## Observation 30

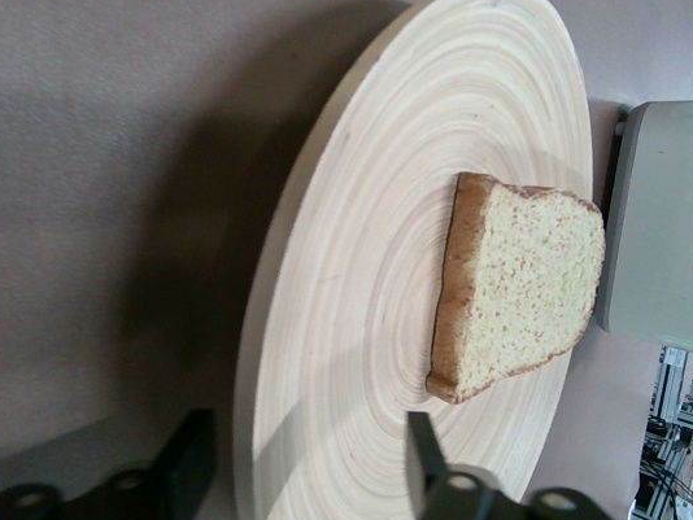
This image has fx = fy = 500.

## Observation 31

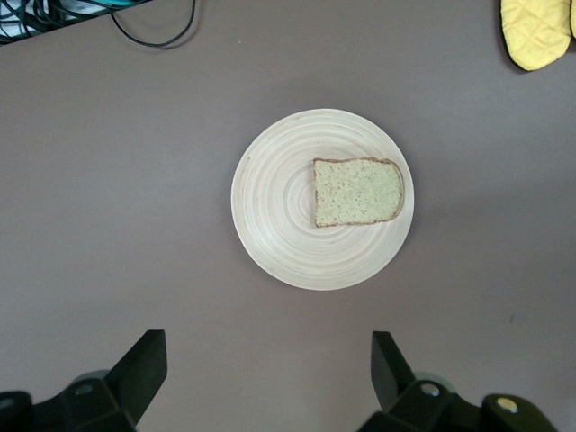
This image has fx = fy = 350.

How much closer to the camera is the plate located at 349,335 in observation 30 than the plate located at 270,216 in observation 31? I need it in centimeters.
40.3
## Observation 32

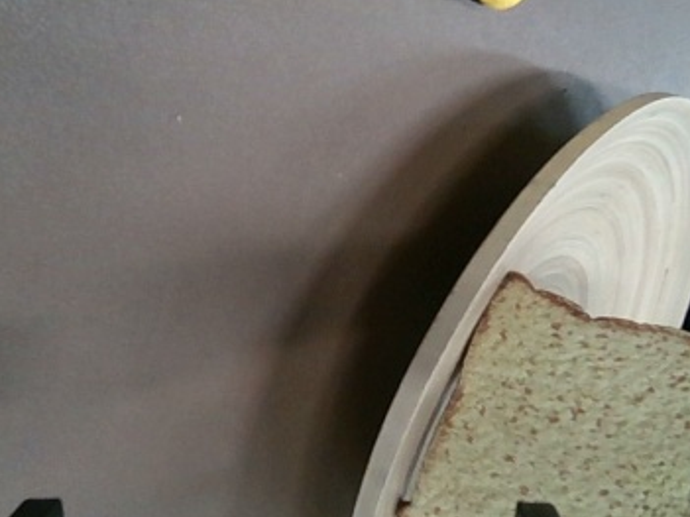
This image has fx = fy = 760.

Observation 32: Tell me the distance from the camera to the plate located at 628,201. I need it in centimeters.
37.1
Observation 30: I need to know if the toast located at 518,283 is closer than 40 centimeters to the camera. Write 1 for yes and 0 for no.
1
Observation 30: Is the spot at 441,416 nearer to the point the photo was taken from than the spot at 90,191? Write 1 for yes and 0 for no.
0
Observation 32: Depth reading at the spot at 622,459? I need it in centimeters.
28.1
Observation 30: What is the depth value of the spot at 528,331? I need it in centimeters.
30.0
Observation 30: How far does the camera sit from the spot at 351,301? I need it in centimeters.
19.4
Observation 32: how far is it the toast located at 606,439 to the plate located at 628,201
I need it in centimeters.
13.8
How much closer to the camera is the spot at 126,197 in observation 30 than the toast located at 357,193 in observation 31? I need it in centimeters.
42.9
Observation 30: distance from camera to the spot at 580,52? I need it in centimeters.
39.9
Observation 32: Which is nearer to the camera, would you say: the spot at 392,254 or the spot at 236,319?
spot at 236,319
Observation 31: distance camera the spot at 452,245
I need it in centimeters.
61.3
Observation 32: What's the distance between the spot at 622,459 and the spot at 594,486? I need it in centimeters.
1.4
